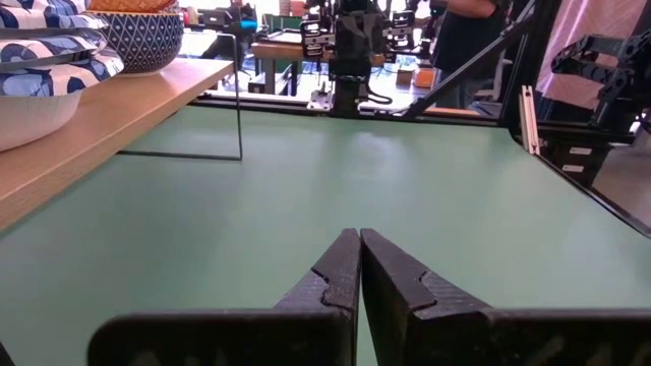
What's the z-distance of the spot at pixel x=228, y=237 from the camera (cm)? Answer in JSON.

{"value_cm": 35.9}

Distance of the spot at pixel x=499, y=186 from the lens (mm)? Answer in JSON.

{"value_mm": 521}

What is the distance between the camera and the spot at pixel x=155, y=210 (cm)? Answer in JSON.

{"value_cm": 39.4}

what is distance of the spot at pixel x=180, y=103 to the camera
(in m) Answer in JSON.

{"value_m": 0.292}

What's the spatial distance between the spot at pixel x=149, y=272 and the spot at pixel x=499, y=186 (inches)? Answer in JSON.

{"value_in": 19.6}

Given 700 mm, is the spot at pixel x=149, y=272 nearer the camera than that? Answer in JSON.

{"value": true}

